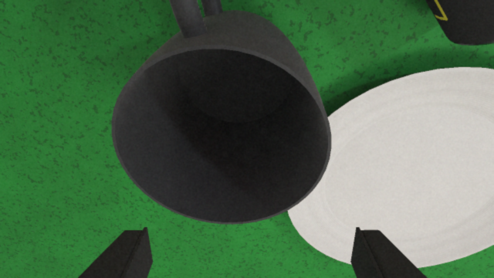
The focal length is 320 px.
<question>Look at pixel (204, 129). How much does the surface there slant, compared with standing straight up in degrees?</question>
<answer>9 deg</answer>
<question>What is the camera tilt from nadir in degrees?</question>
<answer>35 deg</answer>
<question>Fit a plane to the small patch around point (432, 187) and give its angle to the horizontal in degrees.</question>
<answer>0 deg</answer>
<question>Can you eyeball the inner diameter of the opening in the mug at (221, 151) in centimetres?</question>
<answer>9 centimeters</answer>
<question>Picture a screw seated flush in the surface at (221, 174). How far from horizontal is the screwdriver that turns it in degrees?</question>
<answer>4 deg</answer>
